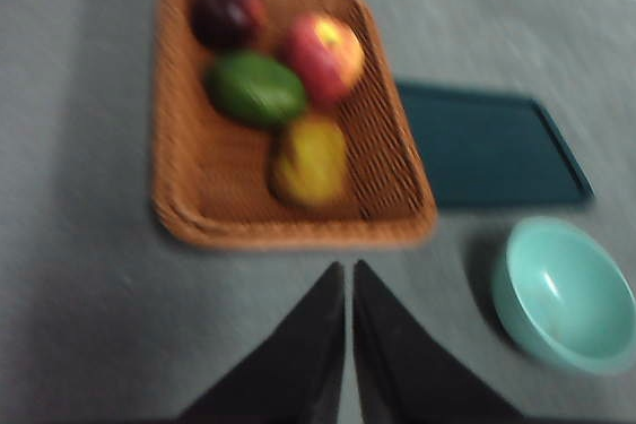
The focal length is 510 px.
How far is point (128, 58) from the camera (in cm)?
43.5
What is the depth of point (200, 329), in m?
0.326
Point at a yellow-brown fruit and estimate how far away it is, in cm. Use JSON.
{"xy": [311, 159], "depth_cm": 36.7}
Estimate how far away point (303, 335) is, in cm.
8.7
